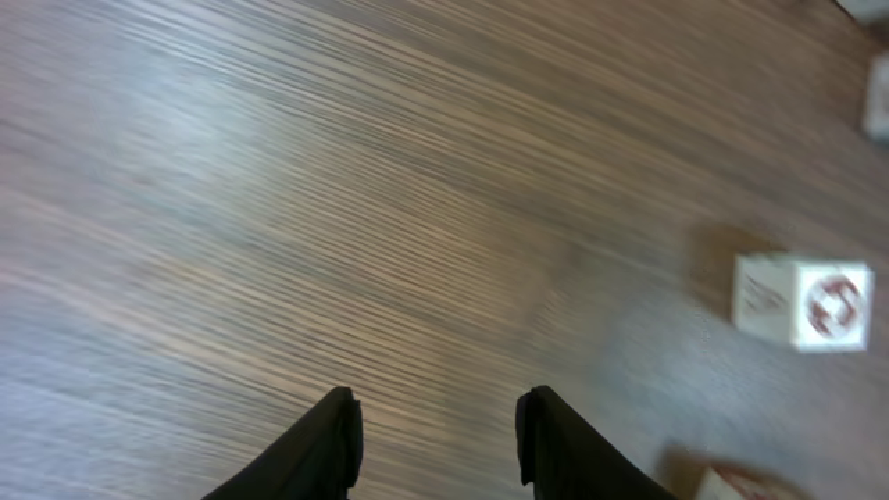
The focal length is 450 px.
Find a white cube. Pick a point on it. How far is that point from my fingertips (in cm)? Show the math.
Where the fingertips would meet: pixel (440, 410), depth ≈ 9.5 cm
White cube: pixel (800, 306), depth ≈ 16.0 cm
Ahead = object depth - fingertip depth = 16.0 - 9.5 = 6.5 cm
Right of the fingertips ≈ 12.9 cm
Down from the fingertips ≈ -1.4 cm
Distance = √(ahead² + right² + down²) = √(6.5² + 12.9² + (-1.4)²) = 14.5 cm
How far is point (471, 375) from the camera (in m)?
0.178
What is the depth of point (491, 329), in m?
0.177
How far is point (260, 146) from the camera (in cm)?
16.0
